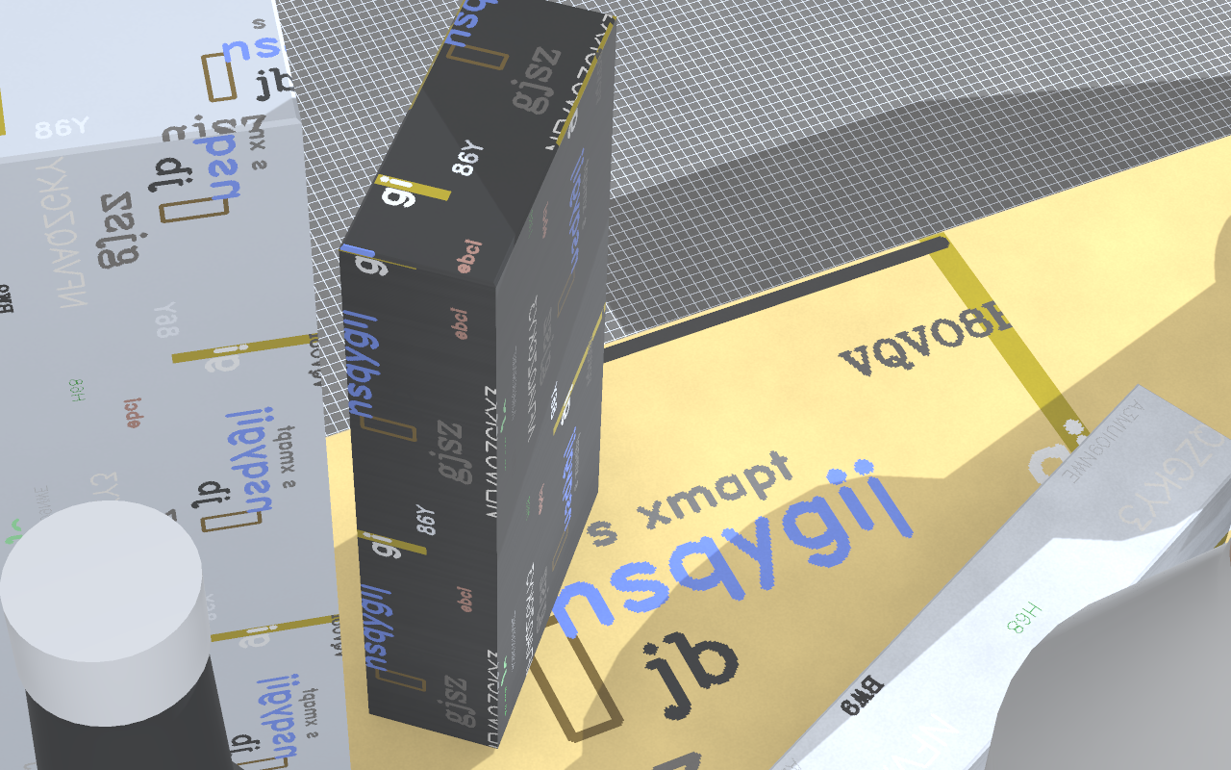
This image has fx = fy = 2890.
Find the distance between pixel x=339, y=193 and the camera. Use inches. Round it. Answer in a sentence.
It's 83 inches away.

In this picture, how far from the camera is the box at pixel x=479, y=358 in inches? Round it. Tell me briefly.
Around 26 inches.

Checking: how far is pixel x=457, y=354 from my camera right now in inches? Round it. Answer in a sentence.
I'd say 26 inches.

